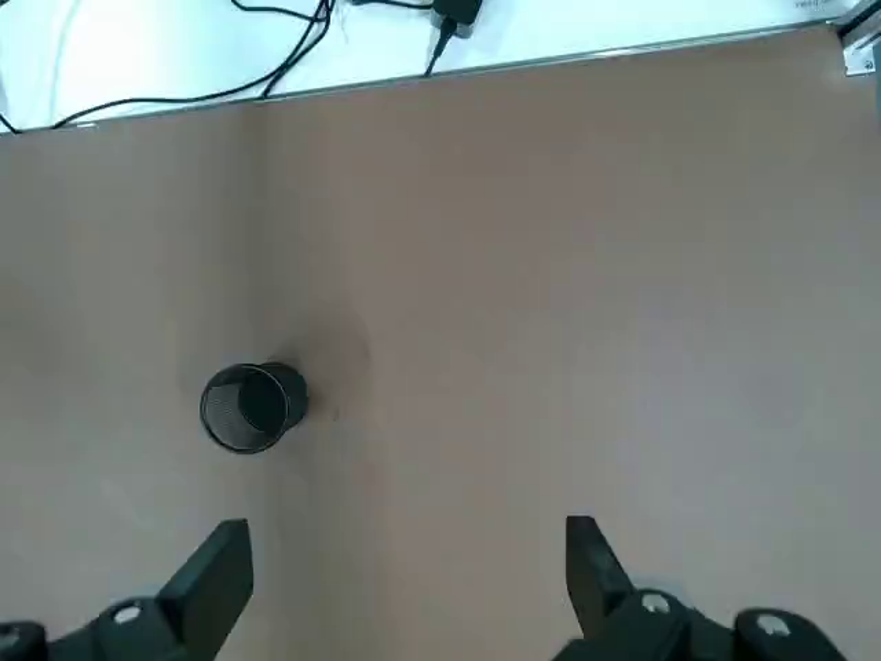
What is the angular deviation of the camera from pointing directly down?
1 deg.
